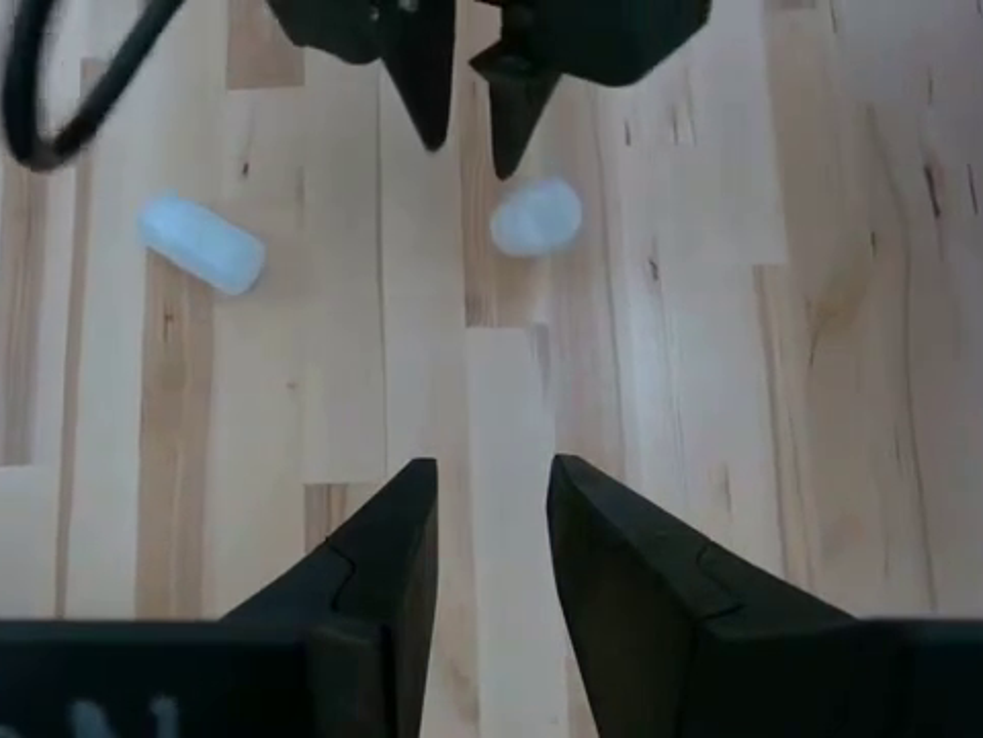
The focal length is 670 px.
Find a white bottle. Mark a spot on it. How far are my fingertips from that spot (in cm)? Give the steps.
Where the fingertips would meet: pixel (494, 486), depth ≈ 10.9 cm
White bottle: pixel (211, 249), depth ≈ 34.2 cm
Ahead = object depth - fingertip depth = 34.2 - 10.9 = 23.3 cm
Right of the fingertips ≈ -12.3 cm
Down from the fingertips ≈ -8.2 cm
Total distance = sqrt(ahead^2 + right^2 + down^2) = sqrt(23.3^2 + (-12.3)^2 + (-8.2)^2) = 27.6 cm
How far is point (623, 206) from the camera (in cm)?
36.3
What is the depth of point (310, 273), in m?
0.37
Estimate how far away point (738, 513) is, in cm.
33.5
